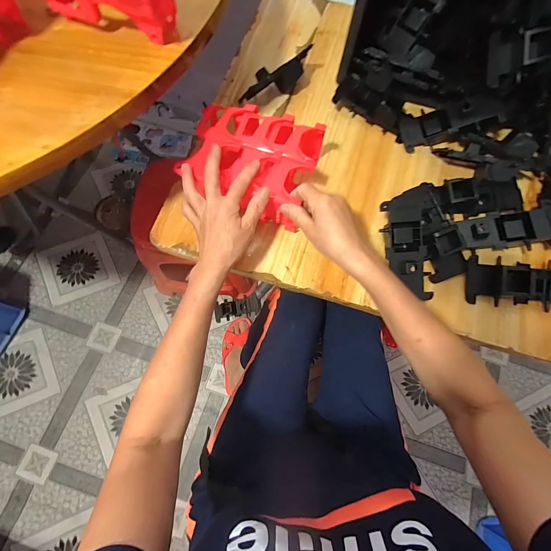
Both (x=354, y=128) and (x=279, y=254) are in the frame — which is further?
(x=354, y=128)

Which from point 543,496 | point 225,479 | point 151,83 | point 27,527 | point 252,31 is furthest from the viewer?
point 27,527

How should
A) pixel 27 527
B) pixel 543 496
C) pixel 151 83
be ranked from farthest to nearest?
pixel 27 527 → pixel 151 83 → pixel 543 496

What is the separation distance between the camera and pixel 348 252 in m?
0.34

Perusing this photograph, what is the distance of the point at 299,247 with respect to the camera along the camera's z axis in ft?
1.48

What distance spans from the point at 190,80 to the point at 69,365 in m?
1.07

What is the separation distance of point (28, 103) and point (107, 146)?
102.2 cm

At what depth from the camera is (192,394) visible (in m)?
0.34

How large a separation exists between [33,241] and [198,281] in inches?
37.08

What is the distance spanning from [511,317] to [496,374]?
0.67m

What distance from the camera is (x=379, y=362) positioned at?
51.6 cm

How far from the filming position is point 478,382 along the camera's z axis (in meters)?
0.29

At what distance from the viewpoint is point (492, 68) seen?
42.7 cm

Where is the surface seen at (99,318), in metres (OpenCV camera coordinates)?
(-0.571, 0.141, 0.934)

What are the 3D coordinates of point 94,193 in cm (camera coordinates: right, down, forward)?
(-69.8, -31.5, 110.7)

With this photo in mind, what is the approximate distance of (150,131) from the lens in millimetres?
1165

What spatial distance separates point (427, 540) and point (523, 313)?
1.202 feet

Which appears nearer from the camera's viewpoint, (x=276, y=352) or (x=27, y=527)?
(x=276, y=352)

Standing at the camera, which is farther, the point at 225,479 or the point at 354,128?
the point at 354,128

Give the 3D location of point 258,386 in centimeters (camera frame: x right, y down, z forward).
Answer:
(-2.8, 18.4, 47.4)

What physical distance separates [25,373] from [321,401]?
90.8cm

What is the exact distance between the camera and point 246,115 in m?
0.43

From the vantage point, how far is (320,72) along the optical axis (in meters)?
0.56
